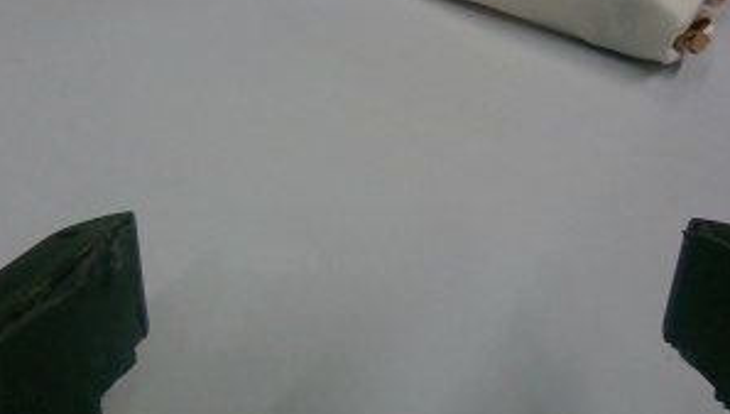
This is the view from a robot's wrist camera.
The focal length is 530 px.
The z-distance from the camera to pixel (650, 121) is 21.6 cm.
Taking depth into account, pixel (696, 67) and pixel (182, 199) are 23.5 cm apart.
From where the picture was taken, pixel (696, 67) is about 24.8 cm away.
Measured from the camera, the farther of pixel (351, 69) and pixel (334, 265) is pixel (351, 69).
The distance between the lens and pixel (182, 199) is 16.5 cm.
